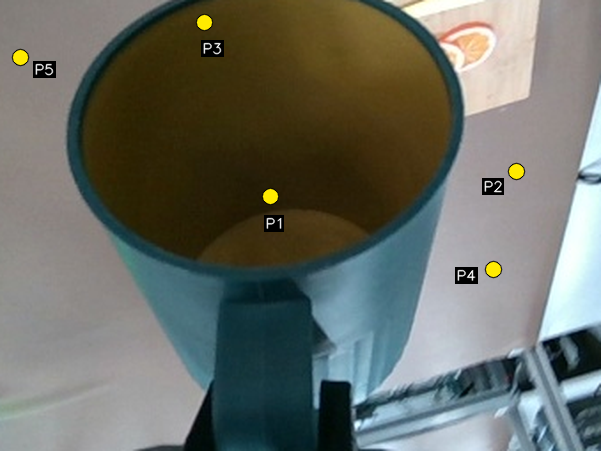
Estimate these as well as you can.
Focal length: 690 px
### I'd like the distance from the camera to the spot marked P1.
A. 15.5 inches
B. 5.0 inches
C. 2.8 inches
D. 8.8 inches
D

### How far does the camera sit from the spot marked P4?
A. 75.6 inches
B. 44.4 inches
B

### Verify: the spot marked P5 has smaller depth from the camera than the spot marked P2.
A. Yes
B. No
A

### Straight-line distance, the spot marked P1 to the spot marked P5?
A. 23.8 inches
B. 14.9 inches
B

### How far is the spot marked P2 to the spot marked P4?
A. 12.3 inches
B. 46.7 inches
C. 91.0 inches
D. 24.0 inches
A

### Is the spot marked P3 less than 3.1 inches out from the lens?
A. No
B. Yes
A

